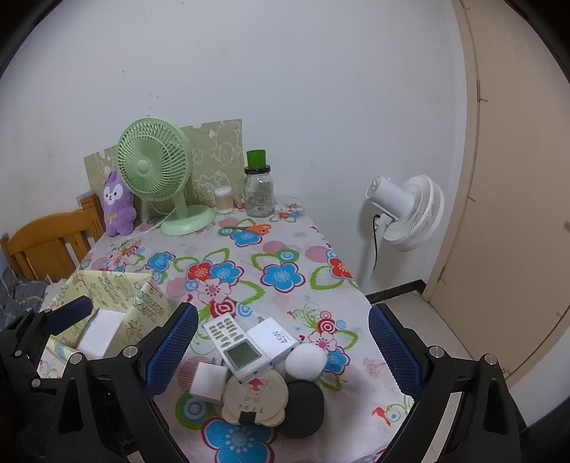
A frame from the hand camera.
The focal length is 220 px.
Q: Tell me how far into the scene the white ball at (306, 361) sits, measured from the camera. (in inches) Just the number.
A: 9.3
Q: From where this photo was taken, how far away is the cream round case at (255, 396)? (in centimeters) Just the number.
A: 19.3
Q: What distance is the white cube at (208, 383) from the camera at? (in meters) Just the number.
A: 0.205
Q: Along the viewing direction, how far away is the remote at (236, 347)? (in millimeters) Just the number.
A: 239
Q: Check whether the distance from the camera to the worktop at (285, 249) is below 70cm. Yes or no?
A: yes
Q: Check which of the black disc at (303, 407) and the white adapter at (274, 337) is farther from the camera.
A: white adapter
